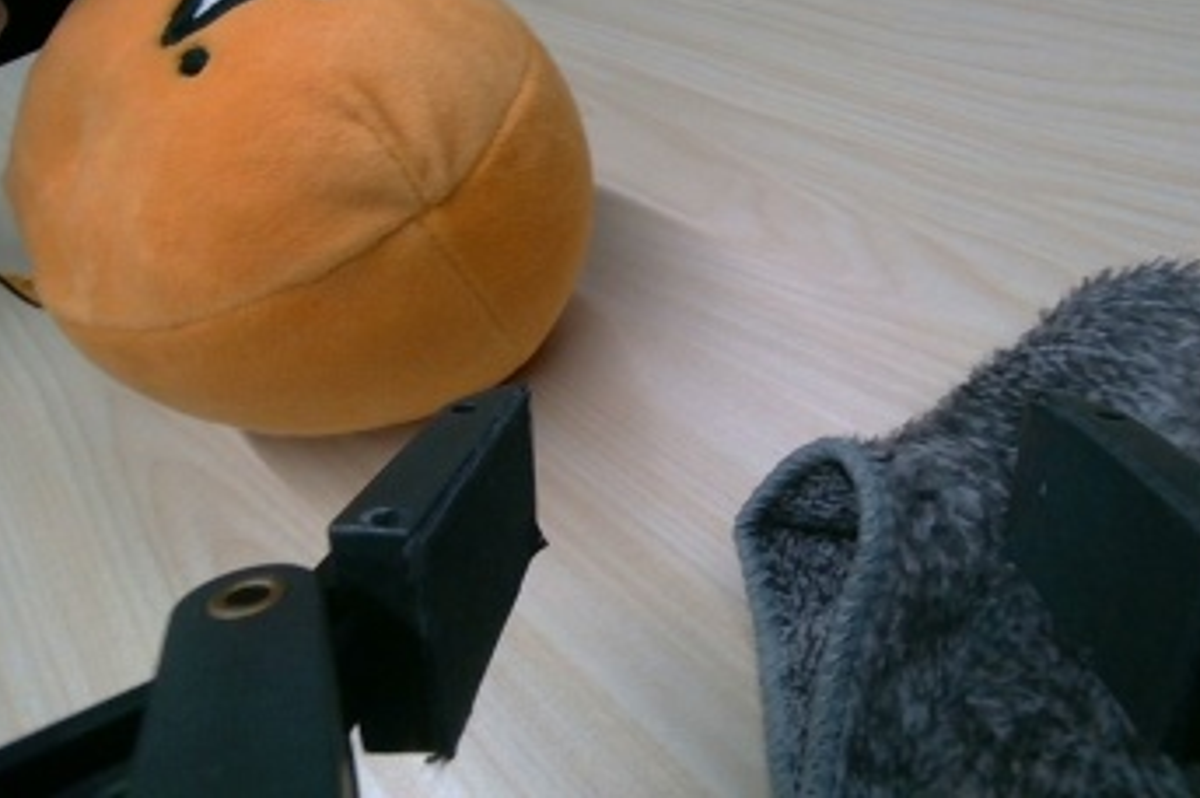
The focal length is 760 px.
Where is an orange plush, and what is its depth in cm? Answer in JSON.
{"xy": [299, 166], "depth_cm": 13.8}
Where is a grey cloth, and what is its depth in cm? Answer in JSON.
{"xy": [928, 701], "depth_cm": 12.7}
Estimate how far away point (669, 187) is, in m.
0.260
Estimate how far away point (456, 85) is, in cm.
14.9
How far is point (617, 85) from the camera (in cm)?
31.3
